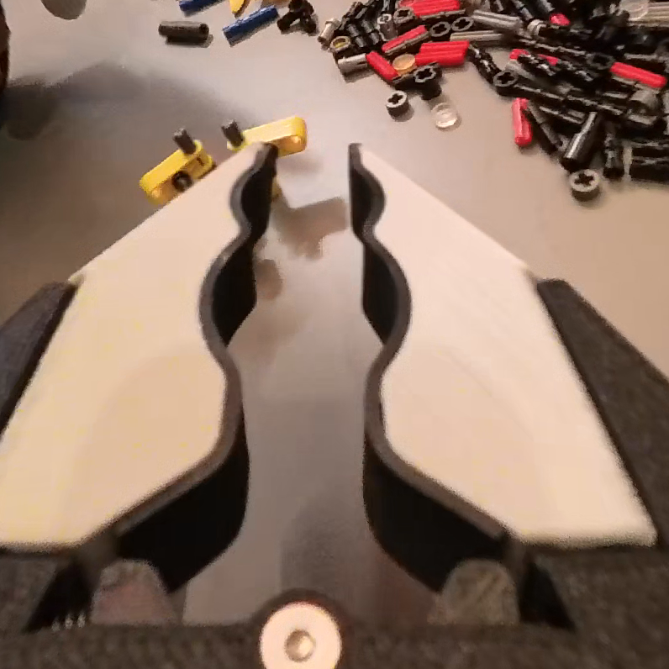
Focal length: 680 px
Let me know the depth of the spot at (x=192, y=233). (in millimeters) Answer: 103
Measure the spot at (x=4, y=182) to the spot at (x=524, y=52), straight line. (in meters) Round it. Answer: 0.21
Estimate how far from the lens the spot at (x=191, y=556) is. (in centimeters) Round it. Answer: 8
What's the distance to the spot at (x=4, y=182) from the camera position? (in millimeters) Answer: 265
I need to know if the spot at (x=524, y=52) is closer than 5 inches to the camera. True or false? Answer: False.
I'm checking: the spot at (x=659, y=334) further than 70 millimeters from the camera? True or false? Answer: True.
